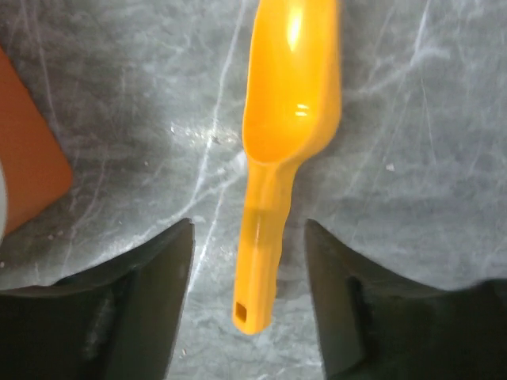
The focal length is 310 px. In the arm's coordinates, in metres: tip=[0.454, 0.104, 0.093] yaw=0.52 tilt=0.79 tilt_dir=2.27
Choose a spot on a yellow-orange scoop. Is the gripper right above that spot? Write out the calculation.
Yellow-orange scoop: at (293, 108)
Going straight down, the gripper lands at: (261, 213)
Error right in the image ≈ 0.018 m
Error up in the image ≈ 0.060 m
Image right, in the arm's axes = (cos(yaw), sin(yaw)) = (cos(0.52), sin(0.52)) = (0.868, 0.497)
Image up, in the arm's axes = (-sin(yaw), cos(yaw)) = (-0.497, 0.868)
Move = error right × image right + error up × image up = 0.018 × (0.868, 0.497) + 0.060 × (-0.497, 0.868) = (-0.014, 0.061) m
Goal = tip + move = (0.454, 0.104) + (-0.014, 0.061) = (0.440, 0.165) m
Length of the move = √((-0.014)² + 0.061²) = 0.063 m
Lined up (within 0.02 m)? 0.063 ≥ 0.02, so no
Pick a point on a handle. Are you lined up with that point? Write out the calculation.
Handle: at (272, 180)
Going straight down, the gripper lands at: (261, 213)
Error right in the image ≈ 0.006 m
Error up in the image ≈ 0.020 m
Image right, in the arm's axes = (cos(yaw), sin(yaw)) = (cos(0.52), sin(0.52)) = (0.868, 0.497)
Image up, in the arm's axes = (-sin(yaw), cos(yaw)) = (-0.497, 0.868)
Move = error right × image right + error up × image up = 0.006 × (0.868, 0.497) + 0.020 × (-0.497, 0.868) = (-0.005, 0.020) m
Goal = tip + move = (0.454, 0.104) + (-0.005, 0.020) = (0.449, 0.124) m
Length of the move = √((-0.005)² + 0.020²) = 0.021 m
Lined up (within 0.02 m)? 0.021 ≥ 0.02, so no
